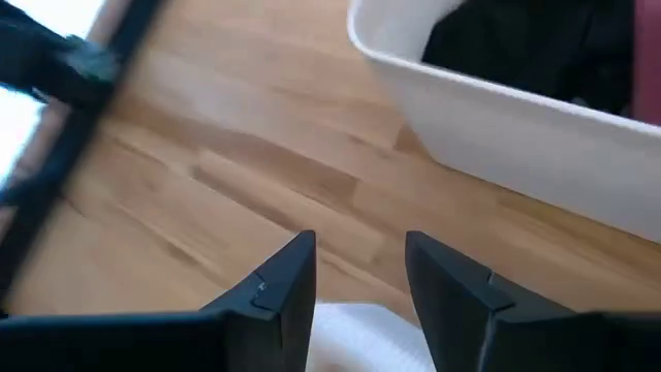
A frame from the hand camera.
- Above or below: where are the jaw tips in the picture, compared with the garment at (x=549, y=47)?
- below
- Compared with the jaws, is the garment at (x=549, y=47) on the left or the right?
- right
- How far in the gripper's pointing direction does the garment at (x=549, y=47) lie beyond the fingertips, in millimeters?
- about 122 millimeters
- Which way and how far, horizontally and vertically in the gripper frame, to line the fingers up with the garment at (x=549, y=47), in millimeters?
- right 118 millimeters / up 64 millimeters
